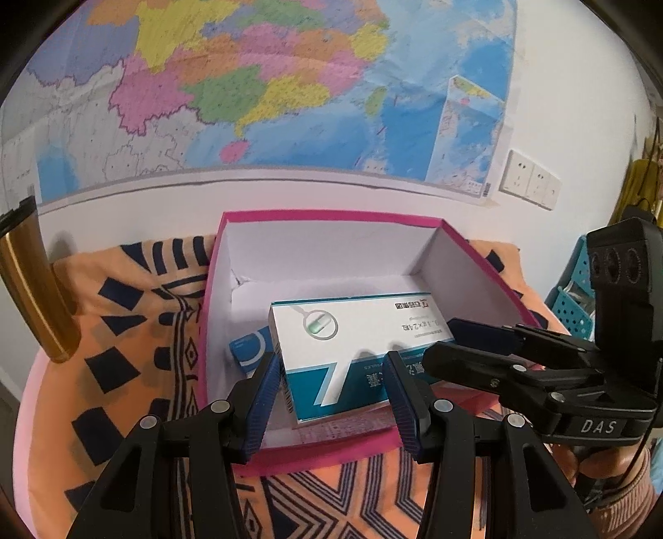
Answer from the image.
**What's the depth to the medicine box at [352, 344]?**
13 cm

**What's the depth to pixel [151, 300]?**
28 cm

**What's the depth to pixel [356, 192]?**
33 cm

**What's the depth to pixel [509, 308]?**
23 cm

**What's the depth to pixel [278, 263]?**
31 cm

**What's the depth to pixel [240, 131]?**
24 cm

